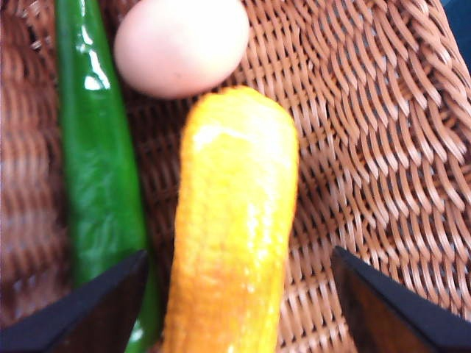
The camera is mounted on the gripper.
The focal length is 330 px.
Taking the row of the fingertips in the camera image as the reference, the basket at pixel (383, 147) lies above it.
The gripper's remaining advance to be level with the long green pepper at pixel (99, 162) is 0.9 inches.
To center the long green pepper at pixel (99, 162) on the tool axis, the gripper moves 2.3 inches left and 1.2 inches up.
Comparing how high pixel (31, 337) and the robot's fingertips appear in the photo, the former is lower.
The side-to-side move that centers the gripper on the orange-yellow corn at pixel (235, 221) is 0.1 inches left.
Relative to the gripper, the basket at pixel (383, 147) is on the right.
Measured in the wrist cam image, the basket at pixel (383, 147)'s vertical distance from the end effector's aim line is 1.1 inches up.
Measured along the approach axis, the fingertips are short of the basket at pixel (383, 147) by 1.9 inches.
